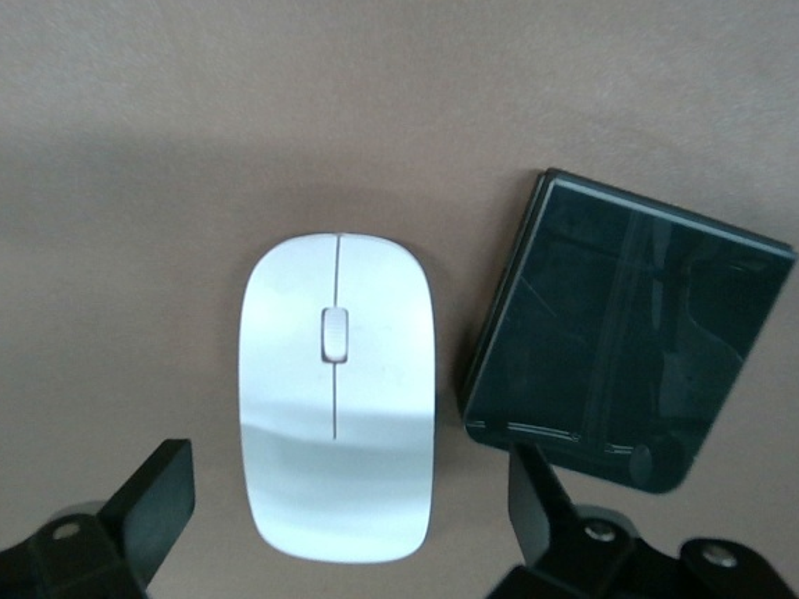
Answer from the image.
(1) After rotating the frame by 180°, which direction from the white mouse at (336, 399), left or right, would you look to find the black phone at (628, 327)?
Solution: Left.
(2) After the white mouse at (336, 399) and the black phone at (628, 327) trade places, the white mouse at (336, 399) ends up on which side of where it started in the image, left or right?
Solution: Right.
